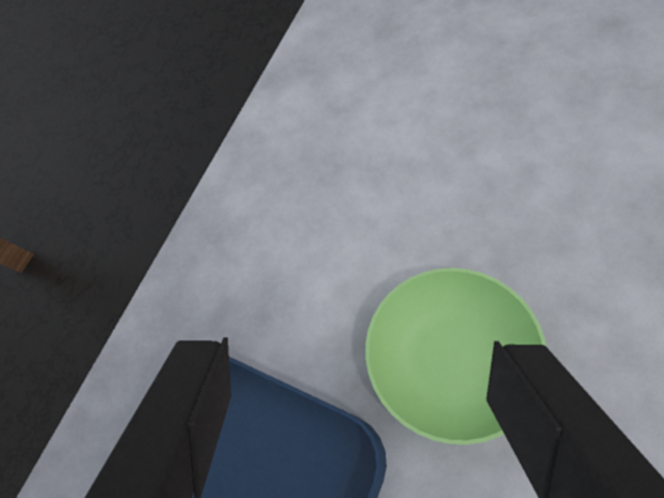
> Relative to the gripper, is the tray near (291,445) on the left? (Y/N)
Y
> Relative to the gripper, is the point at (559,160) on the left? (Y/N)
N
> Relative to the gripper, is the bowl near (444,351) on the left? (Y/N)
N
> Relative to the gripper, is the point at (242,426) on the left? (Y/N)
Y
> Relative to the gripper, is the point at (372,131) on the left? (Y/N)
N
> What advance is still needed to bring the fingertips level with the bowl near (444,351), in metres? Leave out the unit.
0.267
